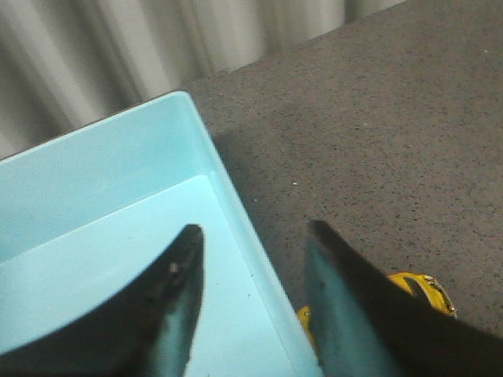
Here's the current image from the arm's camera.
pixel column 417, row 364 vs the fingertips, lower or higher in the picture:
lower
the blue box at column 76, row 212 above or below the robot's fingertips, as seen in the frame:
above
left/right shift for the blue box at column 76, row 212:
155 millimeters left
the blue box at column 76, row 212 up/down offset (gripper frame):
116 millimeters down
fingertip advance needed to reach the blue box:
252 millimeters
